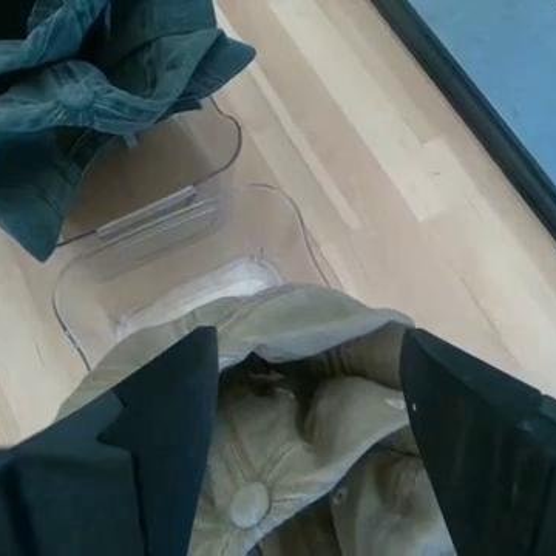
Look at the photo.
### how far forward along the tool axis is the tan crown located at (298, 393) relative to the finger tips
about 0.102 m

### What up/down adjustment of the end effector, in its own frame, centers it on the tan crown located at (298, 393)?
down: 0.075 m

